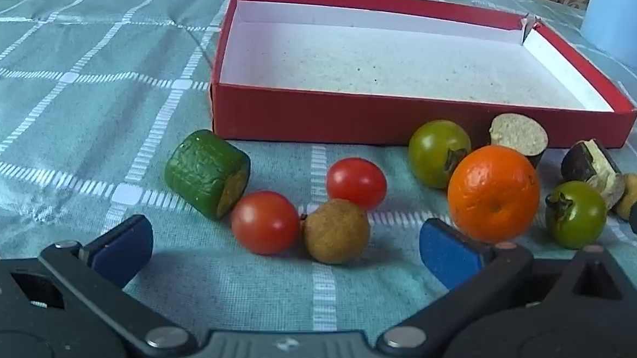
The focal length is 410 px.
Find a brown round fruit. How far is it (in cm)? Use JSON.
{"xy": [335, 228], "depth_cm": 14.7}
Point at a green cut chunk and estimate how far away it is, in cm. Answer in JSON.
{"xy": [209, 172], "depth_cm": 16.1}
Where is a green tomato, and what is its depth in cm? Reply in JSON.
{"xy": [574, 206], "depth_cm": 15.4}
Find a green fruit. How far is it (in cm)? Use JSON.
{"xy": [438, 147], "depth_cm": 18.5}
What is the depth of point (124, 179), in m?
0.184
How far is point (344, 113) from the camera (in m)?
0.208
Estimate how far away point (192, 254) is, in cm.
15.1
